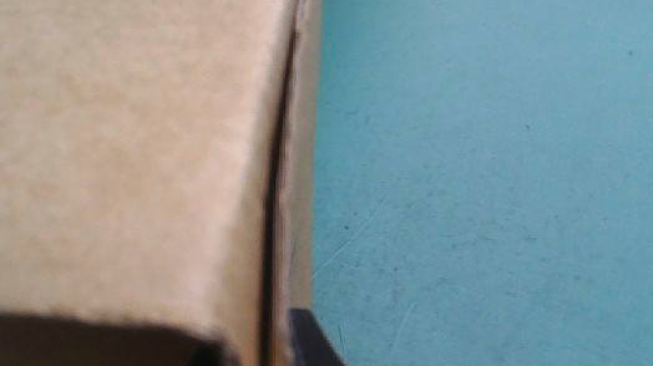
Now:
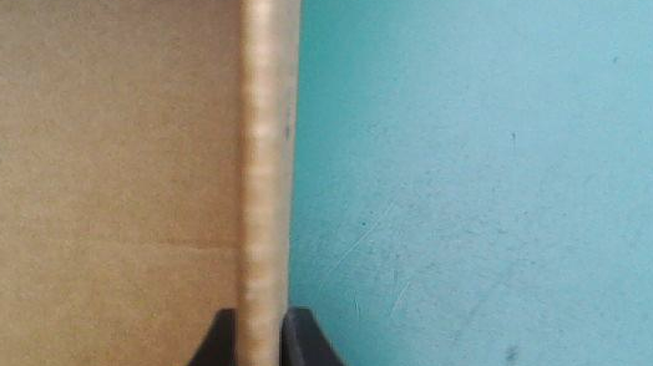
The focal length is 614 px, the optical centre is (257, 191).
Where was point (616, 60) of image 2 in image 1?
[631, 53]
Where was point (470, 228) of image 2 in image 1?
[488, 234]
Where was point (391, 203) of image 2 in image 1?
[382, 203]
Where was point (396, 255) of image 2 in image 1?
[394, 268]
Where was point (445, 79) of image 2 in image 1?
[436, 65]
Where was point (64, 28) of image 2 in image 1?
out of view
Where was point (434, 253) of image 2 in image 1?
[444, 265]
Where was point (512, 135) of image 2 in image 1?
[526, 127]
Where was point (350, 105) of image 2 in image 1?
[322, 90]
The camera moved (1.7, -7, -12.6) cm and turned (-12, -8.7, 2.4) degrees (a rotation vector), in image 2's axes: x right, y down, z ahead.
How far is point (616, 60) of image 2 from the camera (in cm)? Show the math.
Same point in image 1: (631, 53)
Lens distortion: small
Without the rotation = (631, 53) rotated by (12, 8.7, -2.4) degrees = (802, -140)
Parallax in y = -140 − 60 = -200 px
Pixels from centre = -140 − 191 = -331 px
Depth = (focal length × move down − pixels from centre × move ahead) ÷ parallax = (614 × (-7) − (-331) × (-12.6)) ÷ (-200) = (-4298 − 4170.6) ÷ (-200) = -8468.6 ÷ (-200) = 42.3 cm
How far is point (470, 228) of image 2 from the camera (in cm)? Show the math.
Same point in image 1: (488, 234)
Lens distortion: small
Without the rotation = (488, 234) rotated by (12, 8.7, -2.4) degrees = (604, 90)
Parallax in y = 90 − 228 = -138 px
Pixels from centre = 90 − 191 = -101 px
Depth = (focal length × move down − pixels from centre × move ahead) ÷ parallax = (614 × (-7) − (-101) × (-12.6)) ÷ (-138) = (-4298 − 1272.6) ÷ (-138) = -5570.6 ÷ (-138) = 40.4 cm
